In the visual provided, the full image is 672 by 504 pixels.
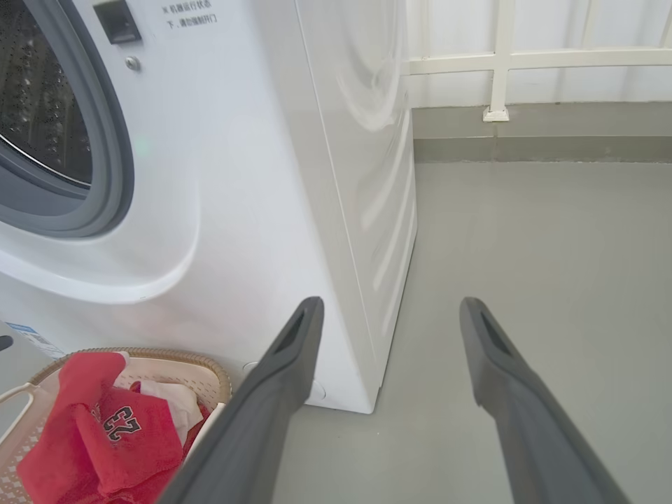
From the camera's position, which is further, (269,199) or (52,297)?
(52,297)

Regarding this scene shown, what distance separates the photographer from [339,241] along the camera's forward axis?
278 mm

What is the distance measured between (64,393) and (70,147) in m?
0.377

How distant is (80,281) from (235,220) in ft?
0.888

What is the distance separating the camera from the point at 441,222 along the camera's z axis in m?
0.714

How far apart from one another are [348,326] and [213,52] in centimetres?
22.7

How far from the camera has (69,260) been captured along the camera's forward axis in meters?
0.392

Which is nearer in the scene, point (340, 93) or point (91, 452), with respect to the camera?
point (340, 93)

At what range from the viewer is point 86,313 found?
429mm

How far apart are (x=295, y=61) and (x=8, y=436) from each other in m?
0.516

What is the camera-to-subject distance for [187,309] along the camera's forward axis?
0.355 meters

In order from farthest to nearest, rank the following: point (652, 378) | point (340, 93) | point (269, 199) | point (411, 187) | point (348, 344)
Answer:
point (411, 187) → point (652, 378) → point (348, 344) → point (340, 93) → point (269, 199)

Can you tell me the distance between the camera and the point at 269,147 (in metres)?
0.203

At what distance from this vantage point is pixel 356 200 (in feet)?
1.032

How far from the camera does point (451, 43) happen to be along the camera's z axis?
0.824m

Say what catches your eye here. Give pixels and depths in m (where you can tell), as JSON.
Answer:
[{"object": "grey gasket", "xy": [108, 176], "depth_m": 0.284}, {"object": "steel drum", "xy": [3, 84]}, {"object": "white railing", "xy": [507, 59], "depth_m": 0.770}]

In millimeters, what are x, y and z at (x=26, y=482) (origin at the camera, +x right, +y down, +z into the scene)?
(-296, 221, 343)

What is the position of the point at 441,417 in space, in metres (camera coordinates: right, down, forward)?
(0.129, 0.204, 0.406)
